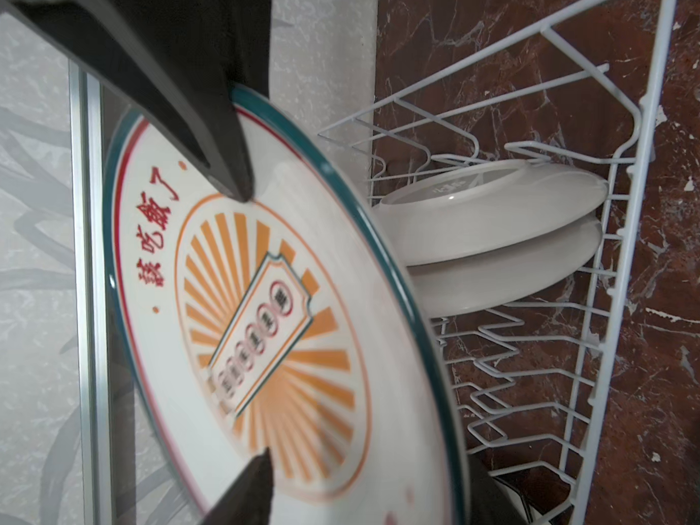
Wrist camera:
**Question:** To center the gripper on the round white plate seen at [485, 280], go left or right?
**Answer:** The round white plate seen at [485, 280]? right.

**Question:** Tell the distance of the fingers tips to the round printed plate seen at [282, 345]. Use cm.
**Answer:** That's about 5.2 centimeters.

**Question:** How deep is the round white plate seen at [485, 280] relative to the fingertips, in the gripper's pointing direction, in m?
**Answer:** 0.099 meters more.

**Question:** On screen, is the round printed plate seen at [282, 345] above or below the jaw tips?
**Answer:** In the photo, the round printed plate seen at [282, 345] is above the jaw tips.

